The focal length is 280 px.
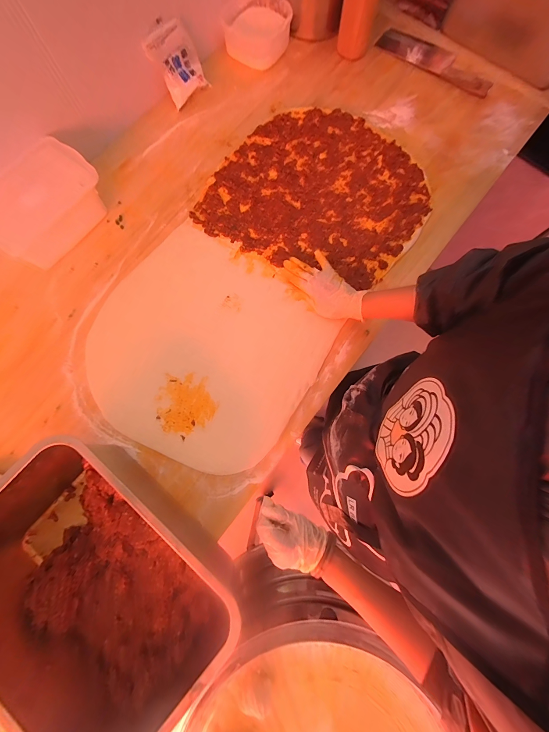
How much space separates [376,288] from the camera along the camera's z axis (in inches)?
24.91

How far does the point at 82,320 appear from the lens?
0.637 m

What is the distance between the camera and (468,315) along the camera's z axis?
32.3 centimetres

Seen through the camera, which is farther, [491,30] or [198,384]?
[491,30]

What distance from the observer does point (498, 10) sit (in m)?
0.868

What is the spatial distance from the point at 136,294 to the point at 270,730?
88.9 centimetres

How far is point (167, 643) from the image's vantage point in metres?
0.465

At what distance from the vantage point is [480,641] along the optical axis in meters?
0.184

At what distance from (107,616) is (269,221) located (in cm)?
84.4

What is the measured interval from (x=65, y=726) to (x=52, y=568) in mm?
205

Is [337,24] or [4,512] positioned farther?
[337,24]

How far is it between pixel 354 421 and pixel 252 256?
430 mm

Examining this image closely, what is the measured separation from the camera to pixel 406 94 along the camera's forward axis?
791 millimetres

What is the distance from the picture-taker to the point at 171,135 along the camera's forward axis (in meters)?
0.767

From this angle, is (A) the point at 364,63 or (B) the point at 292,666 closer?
(B) the point at 292,666

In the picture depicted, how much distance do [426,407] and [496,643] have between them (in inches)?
6.46

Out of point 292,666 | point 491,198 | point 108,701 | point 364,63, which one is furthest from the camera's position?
point 491,198

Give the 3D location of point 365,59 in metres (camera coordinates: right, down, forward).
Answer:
(0.273, -0.916, 0.845)

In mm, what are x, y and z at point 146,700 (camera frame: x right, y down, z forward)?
(-201, 527, 444)

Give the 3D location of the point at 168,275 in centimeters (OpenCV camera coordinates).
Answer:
(-24.7, -21.0, 65.7)

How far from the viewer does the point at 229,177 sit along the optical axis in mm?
702

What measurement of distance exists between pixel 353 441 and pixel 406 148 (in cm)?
77.1

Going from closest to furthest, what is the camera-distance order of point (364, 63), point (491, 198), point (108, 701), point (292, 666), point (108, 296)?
point (108, 701), point (292, 666), point (108, 296), point (364, 63), point (491, 198)
